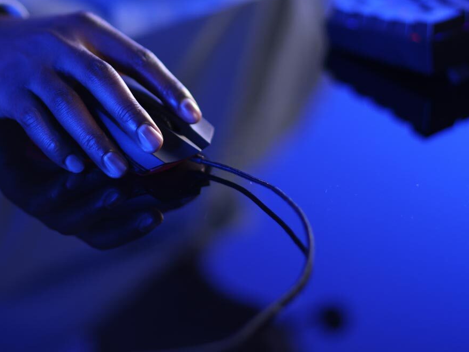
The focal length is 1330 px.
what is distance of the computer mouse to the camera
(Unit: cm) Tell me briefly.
The depth of the computer mouse is 86.6 centimetres.
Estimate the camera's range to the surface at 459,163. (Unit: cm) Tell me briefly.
Looking through the camera, the surface at 459,163 is about 88.4 centimetres away.
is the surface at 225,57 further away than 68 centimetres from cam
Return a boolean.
True
